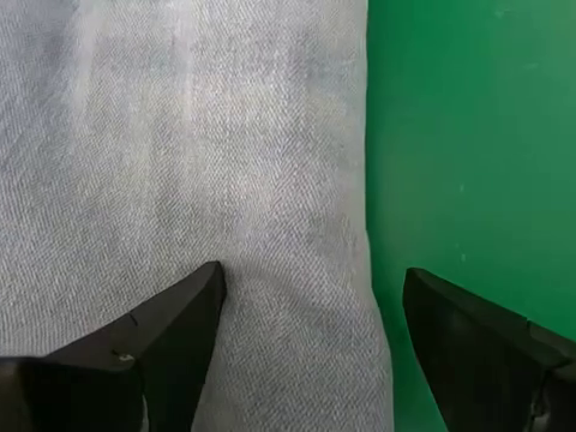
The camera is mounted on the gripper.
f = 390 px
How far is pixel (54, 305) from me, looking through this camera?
4.3 in
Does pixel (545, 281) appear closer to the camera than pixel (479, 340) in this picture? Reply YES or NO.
NO
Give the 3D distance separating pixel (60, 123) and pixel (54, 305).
2.3 in
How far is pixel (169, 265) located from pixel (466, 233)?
3.4 in
